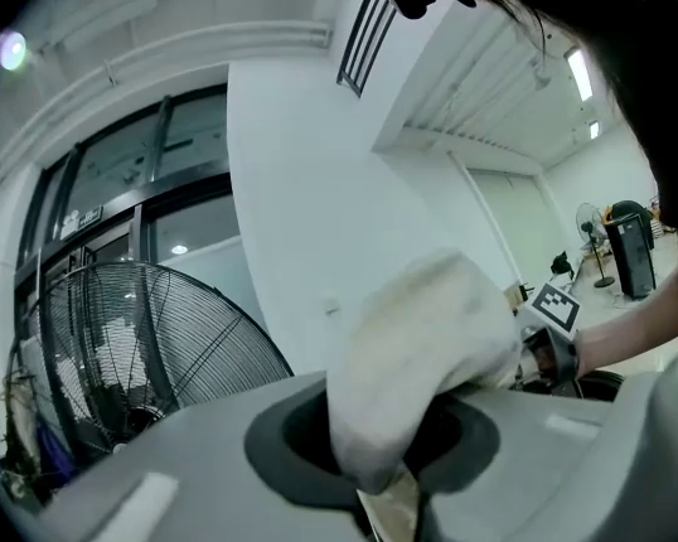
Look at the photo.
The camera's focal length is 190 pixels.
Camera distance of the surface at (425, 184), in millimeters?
1521

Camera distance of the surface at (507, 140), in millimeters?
1978

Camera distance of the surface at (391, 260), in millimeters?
1232

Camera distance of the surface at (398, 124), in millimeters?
1268

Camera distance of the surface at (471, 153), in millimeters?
1891

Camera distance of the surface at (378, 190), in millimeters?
1372

